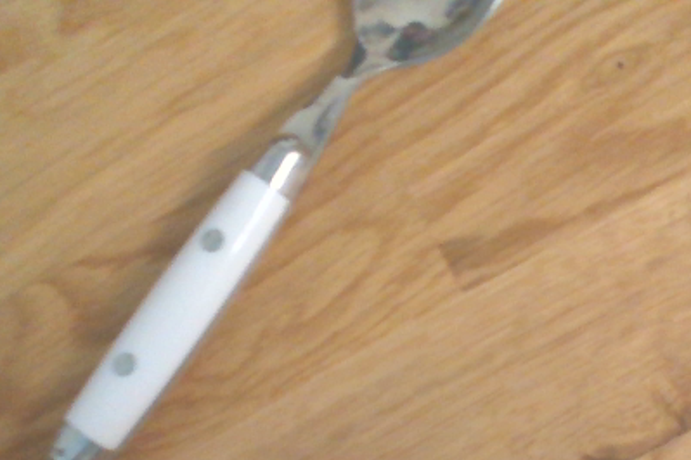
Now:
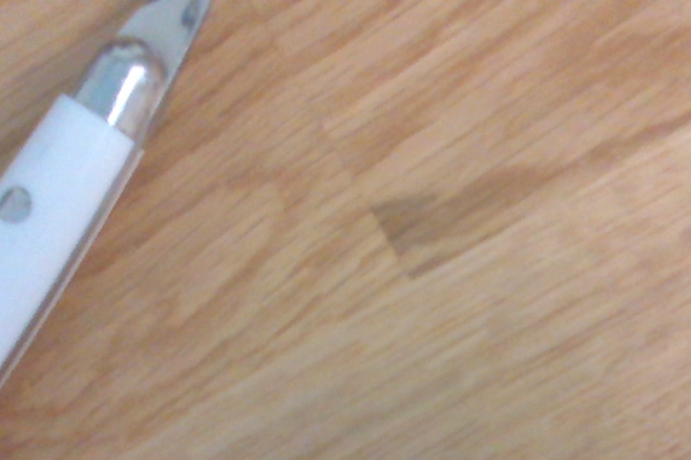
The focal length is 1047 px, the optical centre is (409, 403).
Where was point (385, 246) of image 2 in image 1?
[446, 270]
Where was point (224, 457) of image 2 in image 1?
[333, 408]
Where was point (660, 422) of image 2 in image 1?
[628, 390]
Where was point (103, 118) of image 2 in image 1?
[268, 184]
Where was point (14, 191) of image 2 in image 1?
[212, 231]
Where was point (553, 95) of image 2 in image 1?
[560, 172]
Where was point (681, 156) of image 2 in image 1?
[646, 213]
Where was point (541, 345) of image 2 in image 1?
[548, 337]
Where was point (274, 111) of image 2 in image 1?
[373, 180]
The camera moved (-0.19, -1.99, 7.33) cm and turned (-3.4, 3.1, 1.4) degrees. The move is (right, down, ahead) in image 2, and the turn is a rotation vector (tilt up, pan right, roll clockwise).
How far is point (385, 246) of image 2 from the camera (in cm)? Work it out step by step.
In image 1: (446, 270)
Lens distortion: small
Without the rotation = (446, 270) rotated by (3.4, -3.1, -1.4) degrees = (385, 206)
Shift in y = 206 - 246 = -40 px
Pixels from centre = 206 - 403 = -197 px
Depth = (focal length * move down - pixels from centre * move ahead) / shift = (1047 * (-1.99) - (-197) * 7.33) / (-40) = (-2083.53 - (-1444.01)) / (-40) = -639.52 / (-40) = 16.0 cm
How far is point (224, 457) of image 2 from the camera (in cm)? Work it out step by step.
In image 1: (333, 408)
Lens distortion: small
Without the rotation = (333, 408) rotated by (3.4, -3.1, -1.4) degrees = (275, 348)
Shift in y = 348 - 457 = -109 px
Pixels from centre = 348 - 403 = -55 px
Depth = (focal length * move down - pixels from centre * move ahead) / shift = (1047 * (-1.99) - (-55) * 7.33) / (-109) = (-2083.53 - (-403.15)) / (-109) = -1680.38 / (-109) = 15.4 cm
